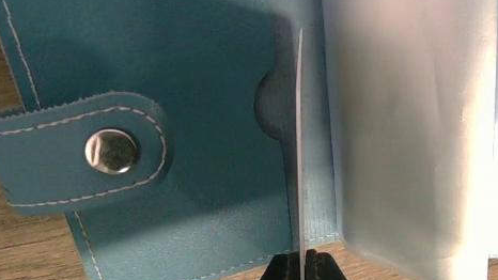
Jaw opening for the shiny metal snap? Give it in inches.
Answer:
0.4
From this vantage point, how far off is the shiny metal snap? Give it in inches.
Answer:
3.4
